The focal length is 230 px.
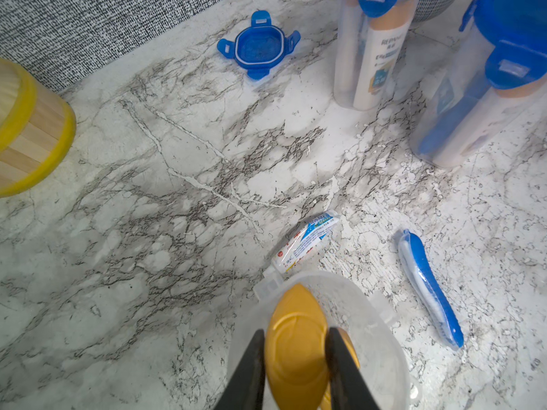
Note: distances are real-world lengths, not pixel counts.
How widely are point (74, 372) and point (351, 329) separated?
0.918 ft

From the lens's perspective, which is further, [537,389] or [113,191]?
[113,191]

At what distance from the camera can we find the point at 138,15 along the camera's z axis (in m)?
0.397

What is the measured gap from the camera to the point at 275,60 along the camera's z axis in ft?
1.094

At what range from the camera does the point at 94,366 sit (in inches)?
9.57

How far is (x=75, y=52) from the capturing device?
392 millimetres

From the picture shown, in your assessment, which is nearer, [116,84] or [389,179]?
[389,179]

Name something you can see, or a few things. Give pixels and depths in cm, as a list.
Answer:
- toothpaste tube [305, 241]: 24.3 cm
- loose blue lid [257, 46]: 35.4 cm
- blue toothbrush [429, 291]: 20.7 cm

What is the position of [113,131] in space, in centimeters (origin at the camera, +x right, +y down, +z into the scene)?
(-22.1, -9.6, 33.9)

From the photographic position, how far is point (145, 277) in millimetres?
265

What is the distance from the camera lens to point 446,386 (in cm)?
19.2

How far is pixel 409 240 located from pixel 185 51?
1.328 ft

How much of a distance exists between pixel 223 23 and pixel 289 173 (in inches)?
10.99

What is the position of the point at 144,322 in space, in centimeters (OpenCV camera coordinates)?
(-13.4, 11.5, 25.0)

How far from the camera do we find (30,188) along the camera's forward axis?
325 mm

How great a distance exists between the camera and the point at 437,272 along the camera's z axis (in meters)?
0.222

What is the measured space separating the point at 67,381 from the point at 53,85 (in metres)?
0.387

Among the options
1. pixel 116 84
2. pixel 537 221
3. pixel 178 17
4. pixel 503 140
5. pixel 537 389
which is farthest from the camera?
pixel 178 17
